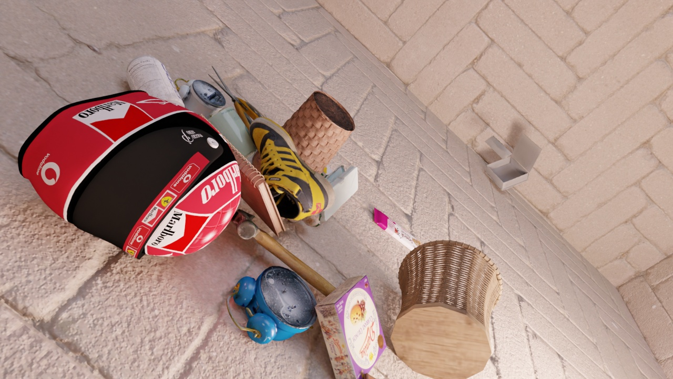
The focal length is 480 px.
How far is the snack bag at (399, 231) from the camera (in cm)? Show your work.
Opposite edges: (373, 212), (417, 246)
Real size ≈ 15.7 cm
Size in the image = sqrt((417 - 373)^2 + (246 - 212)^2) = 56 px
Depth = focal length * real size / size in the image = 480 * 15.7 / 56 = 134.6 cm
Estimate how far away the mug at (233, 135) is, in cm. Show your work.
Opposite edges: (214, 114), (253, 154)
Real size ≈ 12.1 cm
Size in the image = sqrt((253 - 214)^2 + (154 - 114)^2) = 56 px
Depth = focal length * real size / size in the image = 480 * 12.1 / 56 = 103.7 cm
